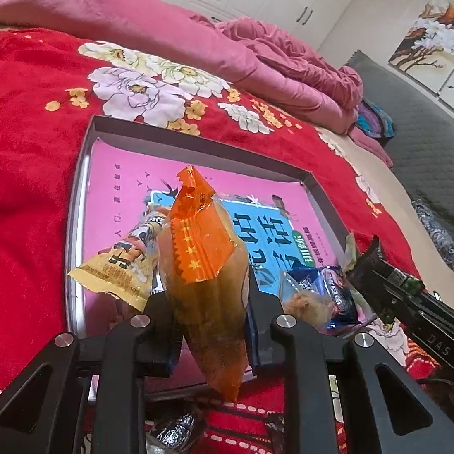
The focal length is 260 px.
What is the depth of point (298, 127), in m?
0.546
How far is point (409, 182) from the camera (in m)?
1.240
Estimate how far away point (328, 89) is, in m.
0.858
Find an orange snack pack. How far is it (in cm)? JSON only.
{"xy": [204, 260], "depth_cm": 7.7}
